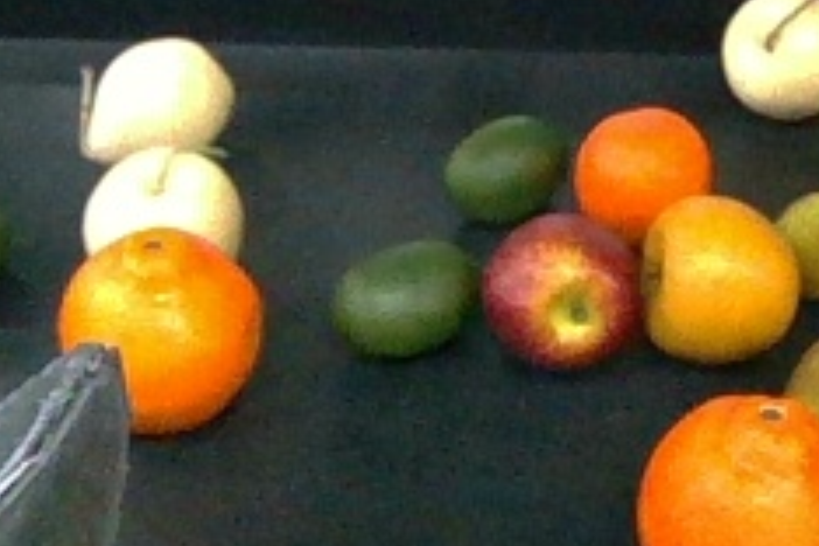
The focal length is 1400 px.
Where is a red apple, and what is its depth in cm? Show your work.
Pixel: (558, 288)
Opposite edges: (481, 292), (638, 292)
Size in the image = 638 - 481 = 157 px
True size: about 7.8 cm
Distance = focal length * true size / size in the image = 1400 * 7.8 / 157 = 69.6 cm
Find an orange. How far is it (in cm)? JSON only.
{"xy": [754, 516], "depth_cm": 54.5}
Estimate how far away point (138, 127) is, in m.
0.823
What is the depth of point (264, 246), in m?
0.798
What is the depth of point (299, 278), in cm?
77.3
